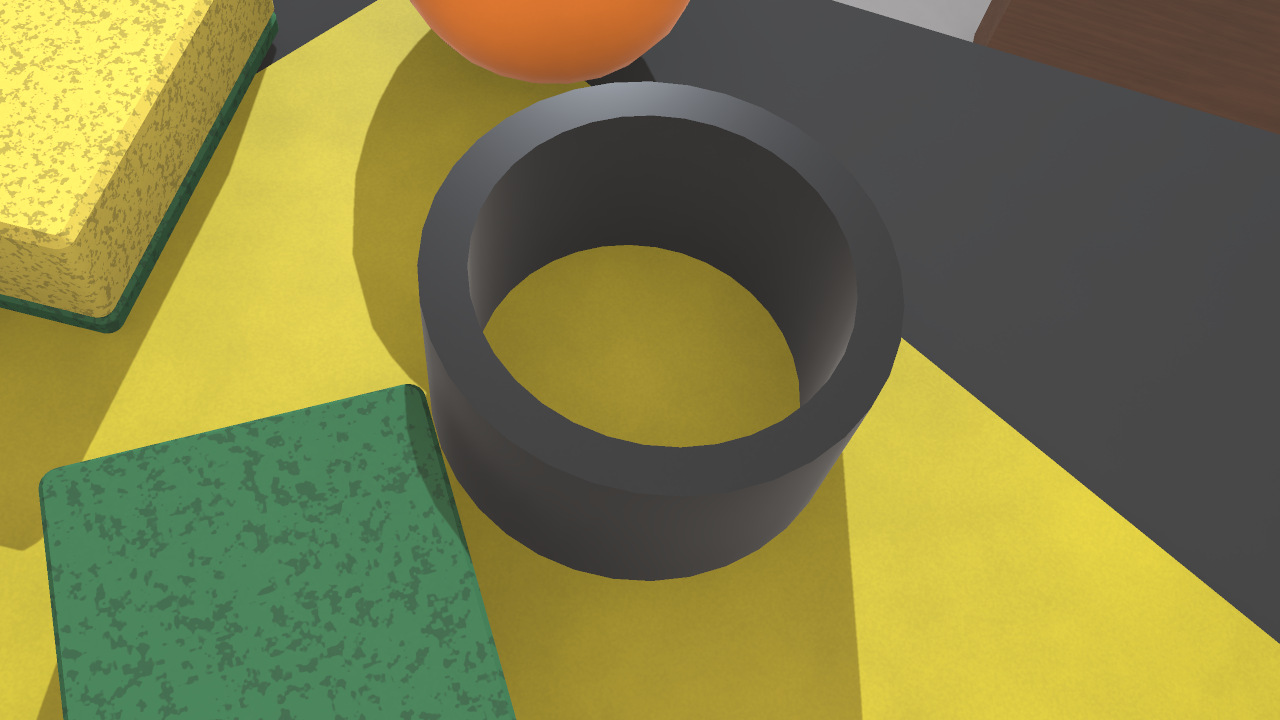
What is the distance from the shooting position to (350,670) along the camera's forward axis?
0.623 ft

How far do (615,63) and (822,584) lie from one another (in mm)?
133

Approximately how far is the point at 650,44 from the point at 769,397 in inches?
3.61

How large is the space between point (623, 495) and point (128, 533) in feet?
0.283

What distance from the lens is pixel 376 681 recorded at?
189 millimetres

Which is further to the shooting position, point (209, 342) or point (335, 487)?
point (209, 342)

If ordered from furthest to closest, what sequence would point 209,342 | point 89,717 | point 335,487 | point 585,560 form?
point 209,342, point 585,560, point 335,487, point 89,717

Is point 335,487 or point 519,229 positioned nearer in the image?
point 335,487

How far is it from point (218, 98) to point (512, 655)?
0.494ft

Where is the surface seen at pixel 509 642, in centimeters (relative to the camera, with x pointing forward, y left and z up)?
(22.9, 2.6, -5.7)

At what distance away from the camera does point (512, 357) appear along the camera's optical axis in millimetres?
261

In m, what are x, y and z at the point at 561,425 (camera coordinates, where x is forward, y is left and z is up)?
(0.201, 0.014, -0.012)

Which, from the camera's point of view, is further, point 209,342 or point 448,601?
point 209,342

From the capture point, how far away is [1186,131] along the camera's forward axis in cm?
32.2

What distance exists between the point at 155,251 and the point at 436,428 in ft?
0.257

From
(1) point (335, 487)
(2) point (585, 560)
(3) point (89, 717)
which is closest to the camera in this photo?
(3) point (89, 717)

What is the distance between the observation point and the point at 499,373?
205 millimetres

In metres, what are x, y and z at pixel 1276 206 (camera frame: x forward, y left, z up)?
(0.313, -0.176, 0.042)

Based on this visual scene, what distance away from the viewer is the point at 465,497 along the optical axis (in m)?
0.243

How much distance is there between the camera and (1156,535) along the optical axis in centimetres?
26.0

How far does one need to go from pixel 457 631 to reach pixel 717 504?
1.99 inches

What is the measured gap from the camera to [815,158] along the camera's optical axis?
237 mm

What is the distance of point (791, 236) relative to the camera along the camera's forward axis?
9.81 inches
